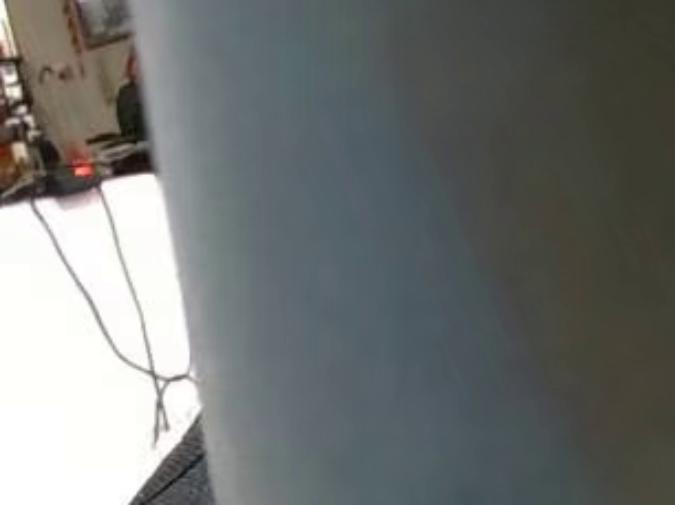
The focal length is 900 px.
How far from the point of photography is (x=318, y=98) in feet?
0.168

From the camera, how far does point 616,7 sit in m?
0.046

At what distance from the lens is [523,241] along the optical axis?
5.0 centimetres

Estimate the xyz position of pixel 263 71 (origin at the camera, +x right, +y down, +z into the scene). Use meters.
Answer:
(-0.004, -0.011, 0.052)

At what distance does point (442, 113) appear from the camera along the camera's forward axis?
49 mm

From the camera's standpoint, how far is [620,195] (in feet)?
0.159

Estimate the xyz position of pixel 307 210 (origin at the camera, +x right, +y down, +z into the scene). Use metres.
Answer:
(-0.002, -0.003, 0.053)

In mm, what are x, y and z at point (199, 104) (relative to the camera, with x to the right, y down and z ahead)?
(-8, -9, 55)

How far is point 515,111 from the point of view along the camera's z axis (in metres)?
0.049

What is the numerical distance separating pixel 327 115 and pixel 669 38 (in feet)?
0.064

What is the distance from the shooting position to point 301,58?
2.00 inches

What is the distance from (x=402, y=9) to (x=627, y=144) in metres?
0.014

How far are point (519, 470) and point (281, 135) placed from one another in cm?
2.5

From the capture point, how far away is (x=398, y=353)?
0.054 meters

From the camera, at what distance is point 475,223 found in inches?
1.99
